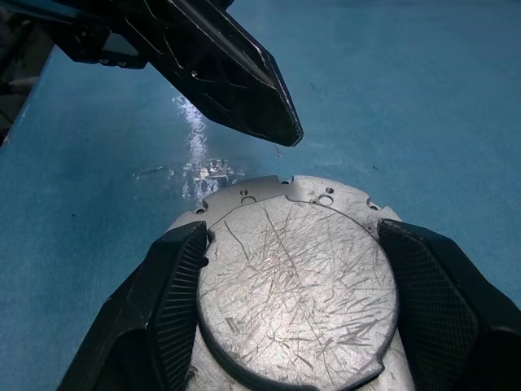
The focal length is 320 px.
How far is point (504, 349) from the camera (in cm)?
5.7
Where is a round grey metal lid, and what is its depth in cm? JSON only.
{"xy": [297, 289], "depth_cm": 8.6}
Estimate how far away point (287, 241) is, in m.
0.10
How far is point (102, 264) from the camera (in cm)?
14.7
